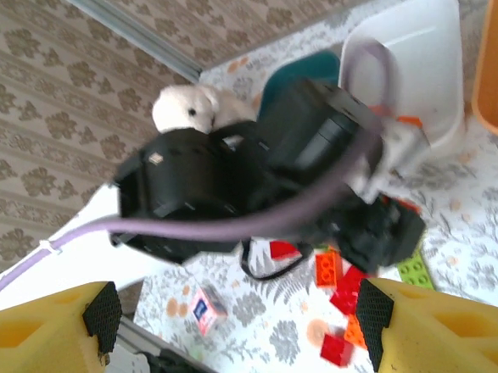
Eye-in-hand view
Question: What distance is the red square plastic brick located at (337,351) from the camera at? Measure in cm. Round it.
Answer: About 42cm

Question: is the red square plastic brick located at (337,351) more right than the gripper fingers
True or false?
Answer: True

Question: Does the robot need to move its hand up or down, as its camera sees things, to point at the red square plastic brick located at (337,351)?
Answer: Down

